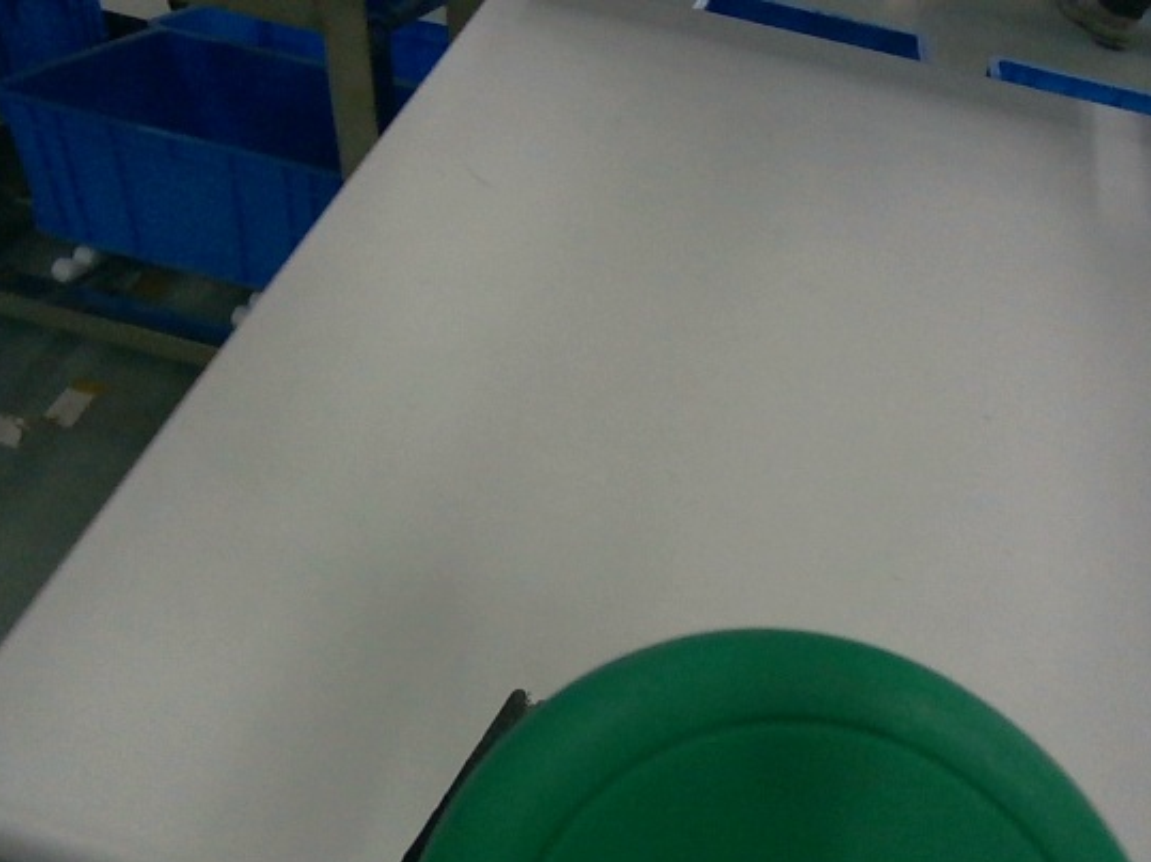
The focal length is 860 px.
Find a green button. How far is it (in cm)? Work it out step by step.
Pixel: (784, 856)
Edges: (432, 826), (1107, 826)
Size in pixels = 1107 - 432 = 675 px
Real size ≈ 6.0 cm
Depth = focal length × real size / size in pixels = 860 × 6.0 / 675 = 7.6 cm
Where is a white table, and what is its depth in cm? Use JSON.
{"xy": [592, 363], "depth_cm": 30.8}
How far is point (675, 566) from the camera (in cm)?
26.1
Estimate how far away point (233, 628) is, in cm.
23.7
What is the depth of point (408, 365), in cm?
30.1
